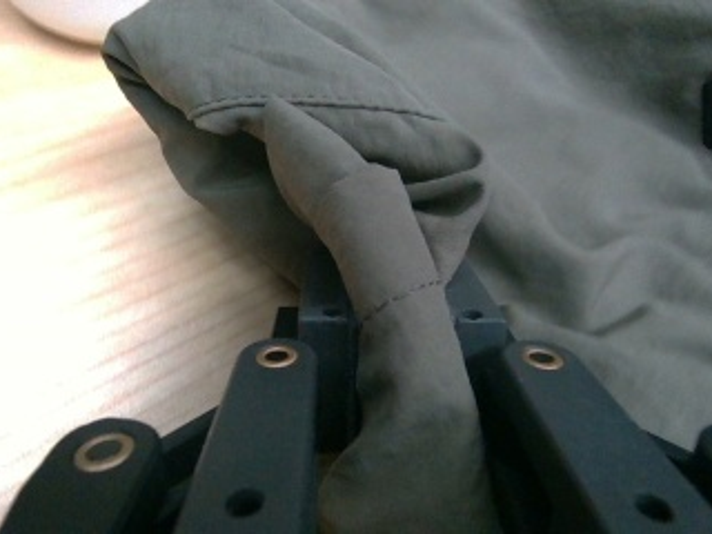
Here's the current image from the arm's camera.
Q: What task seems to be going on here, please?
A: The gripper seems to be handling a piece of cloth, perhaps to fold or move it.
Q: From the camera's point of view, which is nearer: the spot at pixel (83, 134) or the spot at pixel (52, 361)?
A: the spot at pixel (52, 361)
Q: If I'm looking through this camera, how far away is the spot at pixel (561, 74)? Spell it out.
A: seventeen centimetres
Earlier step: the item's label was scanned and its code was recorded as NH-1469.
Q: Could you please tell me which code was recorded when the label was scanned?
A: The recorded code was NH-1469.
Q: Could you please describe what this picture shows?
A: A black robotic gripper is holding a bunched-up fold of grey-green fabric with stitched seams, above a light wood-grain surface.
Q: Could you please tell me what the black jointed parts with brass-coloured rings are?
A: The gripper's fingers
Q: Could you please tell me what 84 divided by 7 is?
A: It is 12.
Q: farther from camera: the spot at pixel (584, 245) or the garment at pixel (388, 277)?
A: the spot at pixel (584, 245)
